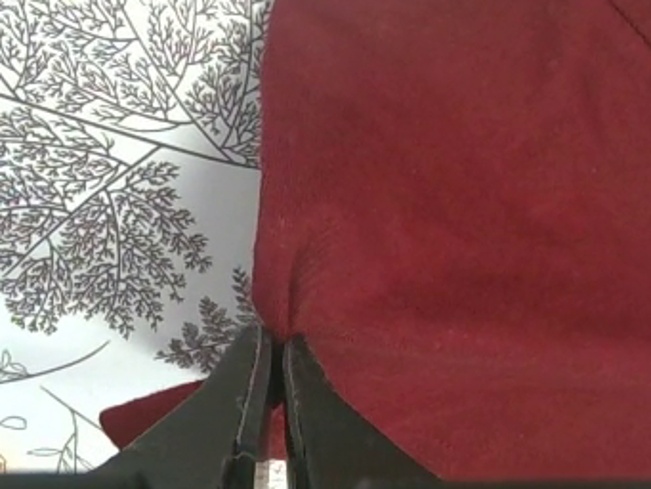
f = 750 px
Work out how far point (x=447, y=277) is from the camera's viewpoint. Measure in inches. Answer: It's roughly 8 in from the lens.
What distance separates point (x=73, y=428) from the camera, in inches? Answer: Its depth is about 8 in.
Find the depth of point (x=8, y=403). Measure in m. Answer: Maybe 0.20 m.
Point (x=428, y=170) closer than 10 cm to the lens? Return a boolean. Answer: False
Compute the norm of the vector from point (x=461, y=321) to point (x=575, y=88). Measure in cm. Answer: Approximately 7 cm.
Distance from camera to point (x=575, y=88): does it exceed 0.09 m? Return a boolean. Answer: True
